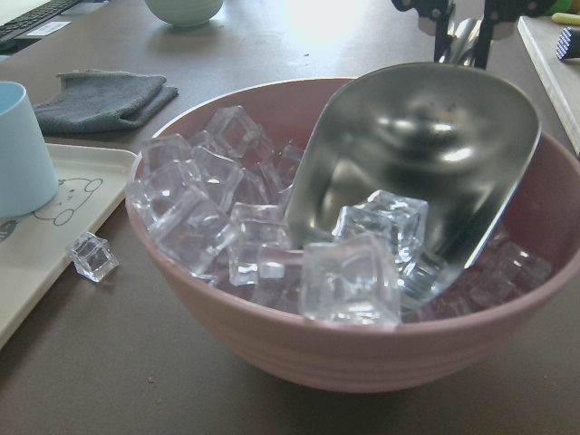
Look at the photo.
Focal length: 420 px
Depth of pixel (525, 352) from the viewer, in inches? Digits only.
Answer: 9
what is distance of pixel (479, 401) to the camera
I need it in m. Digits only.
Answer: 0.21
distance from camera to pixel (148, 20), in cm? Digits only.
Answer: 72
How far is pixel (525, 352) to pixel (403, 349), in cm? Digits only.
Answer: 14
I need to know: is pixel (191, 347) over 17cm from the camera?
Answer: yes
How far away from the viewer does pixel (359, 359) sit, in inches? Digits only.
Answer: 5
